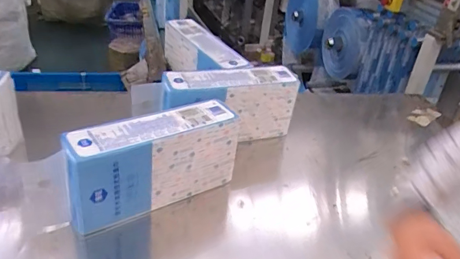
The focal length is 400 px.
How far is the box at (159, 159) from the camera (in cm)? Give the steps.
Edge pixels: (68, 186), (237, 146)
True span ~ 32.1 cm
Span in pixels = sqrt((237 - 68)**2 + (186 - 146)**2) = 174 px
Depth = focal length * true span / span in pixels = 400 * 32.1 / 174 = 73.8 cm
